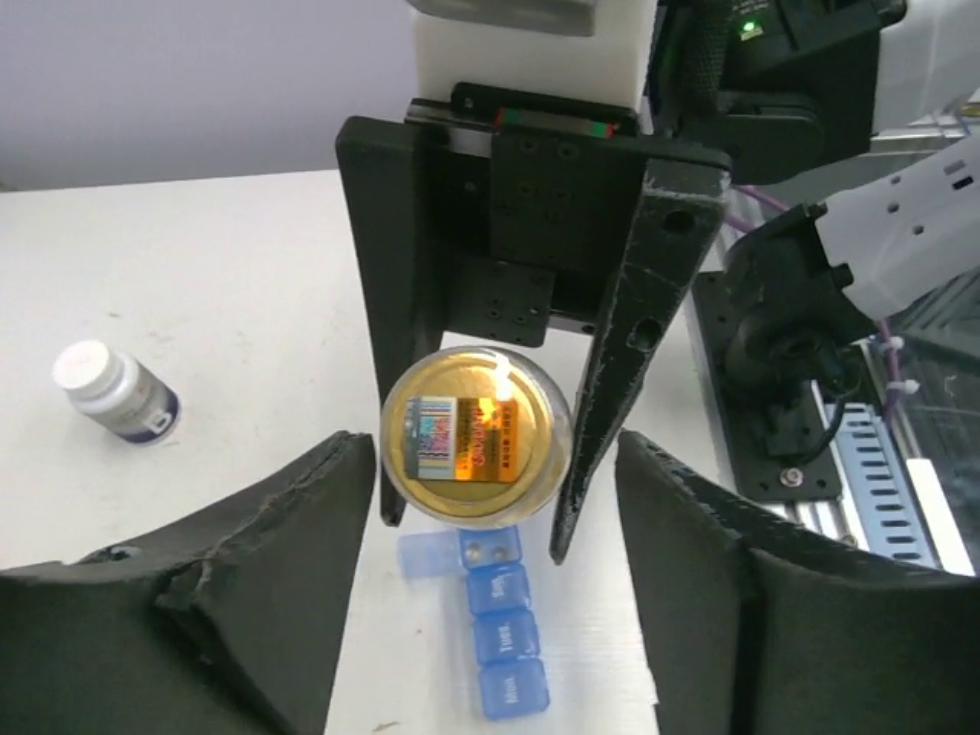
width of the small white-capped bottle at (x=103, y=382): 2.0 in
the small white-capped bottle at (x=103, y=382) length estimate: 3.6 in
